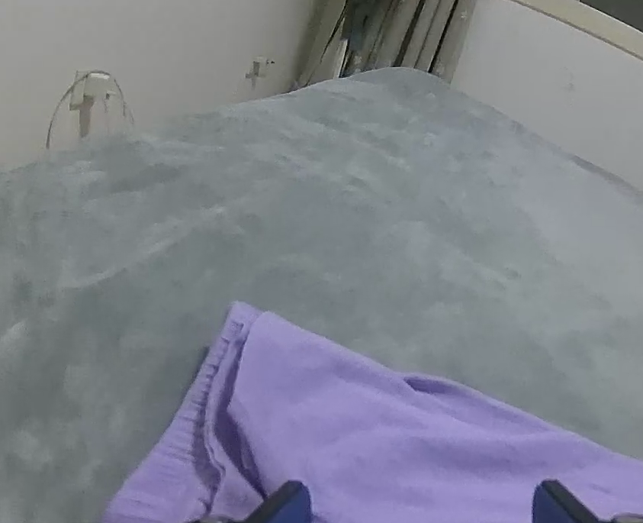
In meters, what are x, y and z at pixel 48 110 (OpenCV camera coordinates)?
(-0.590, -0.339, 1.092)

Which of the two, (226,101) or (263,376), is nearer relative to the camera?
(263,376)

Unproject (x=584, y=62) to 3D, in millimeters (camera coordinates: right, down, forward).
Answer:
(1020, -855, 2048)

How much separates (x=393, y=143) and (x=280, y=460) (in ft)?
1.832

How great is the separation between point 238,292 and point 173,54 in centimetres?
136.1

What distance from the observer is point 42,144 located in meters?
1.117

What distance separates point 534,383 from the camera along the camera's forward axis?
283 millimetres

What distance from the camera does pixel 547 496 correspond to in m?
0.114

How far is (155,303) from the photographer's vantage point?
0.792 feet

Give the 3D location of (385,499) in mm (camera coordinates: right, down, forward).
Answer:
(18, 70, 157)

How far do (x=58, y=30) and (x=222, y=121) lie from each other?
0.767 meters

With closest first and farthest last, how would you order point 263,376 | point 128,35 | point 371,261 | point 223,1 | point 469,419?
1. point 263,376
2. point 469,419
3. point 371,261
4. point 128,35
5. point 223,1

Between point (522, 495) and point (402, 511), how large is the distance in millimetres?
48

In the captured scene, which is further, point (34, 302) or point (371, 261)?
point (371, 261)

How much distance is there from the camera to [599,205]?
79.5cm

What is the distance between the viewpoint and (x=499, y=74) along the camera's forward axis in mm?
2167

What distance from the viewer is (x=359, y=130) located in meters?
0.669

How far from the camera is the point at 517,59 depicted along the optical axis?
2.127 metres

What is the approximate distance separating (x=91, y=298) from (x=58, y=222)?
0.066 m

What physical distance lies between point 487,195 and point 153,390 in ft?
1.581

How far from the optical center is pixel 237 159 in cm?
42.5

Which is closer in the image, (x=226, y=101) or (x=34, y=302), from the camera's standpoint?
(x=34, y=302)

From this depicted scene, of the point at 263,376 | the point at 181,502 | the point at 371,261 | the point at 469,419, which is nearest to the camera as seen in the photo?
the point at 181,502
